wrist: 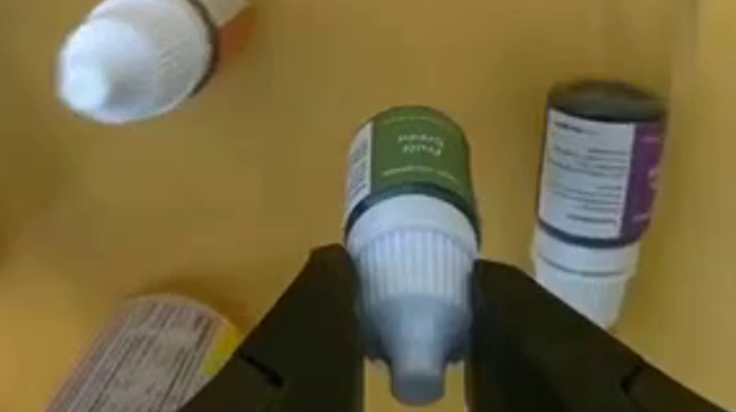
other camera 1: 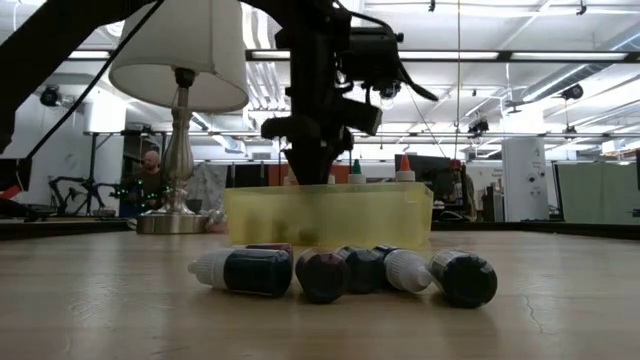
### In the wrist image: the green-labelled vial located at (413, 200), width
Approximately 1.5 cm.

